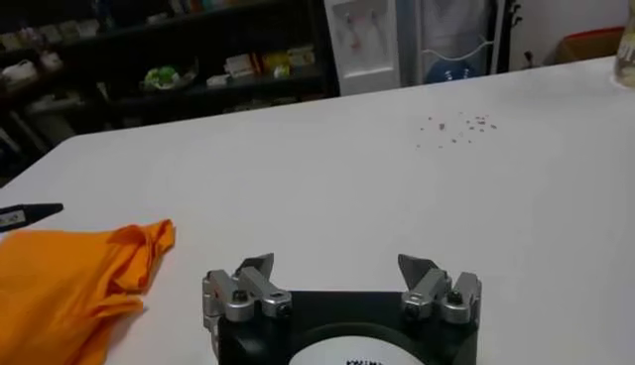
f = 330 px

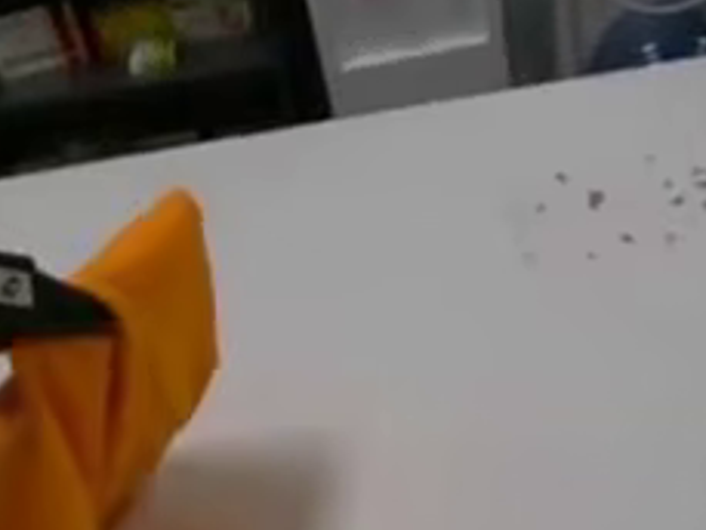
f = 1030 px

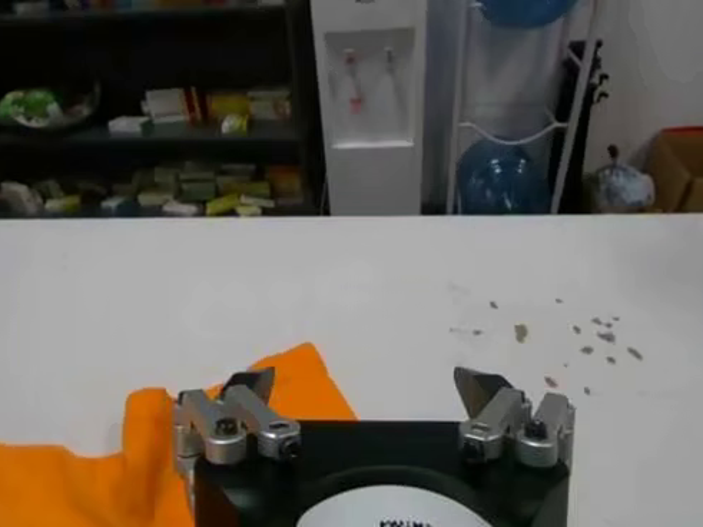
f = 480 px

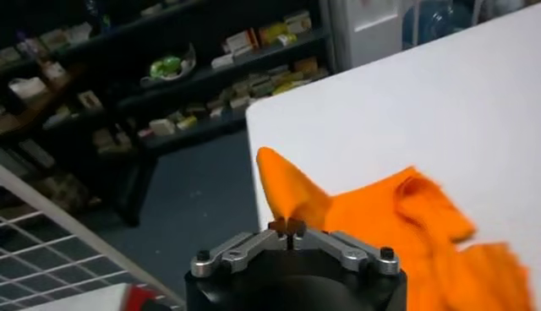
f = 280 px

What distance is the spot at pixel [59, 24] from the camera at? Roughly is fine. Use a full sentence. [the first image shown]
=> From the lens, the spot at pixel [59, 24] is about 196 centimetres away.
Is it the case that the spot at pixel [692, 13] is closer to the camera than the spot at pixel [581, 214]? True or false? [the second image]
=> False.
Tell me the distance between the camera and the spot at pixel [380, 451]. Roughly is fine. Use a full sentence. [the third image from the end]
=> The z-distance from the camera to the spot at pixel [380, 451] is 41 centimetres.
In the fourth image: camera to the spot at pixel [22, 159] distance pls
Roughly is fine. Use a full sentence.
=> Looking through the camera, the spot at pixel [22, 159] is about 199 centimetres away.
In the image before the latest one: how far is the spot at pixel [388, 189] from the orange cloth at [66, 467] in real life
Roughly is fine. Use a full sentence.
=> The distance from the orange cloth at [66, 467] to the spot at pixel [388, 189] is 130 centimetres.
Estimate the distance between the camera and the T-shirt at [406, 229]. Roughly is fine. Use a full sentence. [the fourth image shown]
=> Along the camera's viewing axis, the T-shirt at [406, 229] is 32 centimetres out.
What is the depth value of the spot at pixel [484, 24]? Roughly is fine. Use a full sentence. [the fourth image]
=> The camera sees the spot at pixel [484, 24] at a depth of 56 centimetres.
